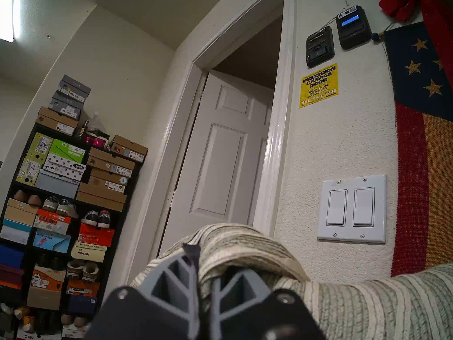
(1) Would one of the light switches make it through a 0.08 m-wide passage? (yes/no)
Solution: No.
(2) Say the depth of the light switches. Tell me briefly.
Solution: Its depth is about 0.343 m.
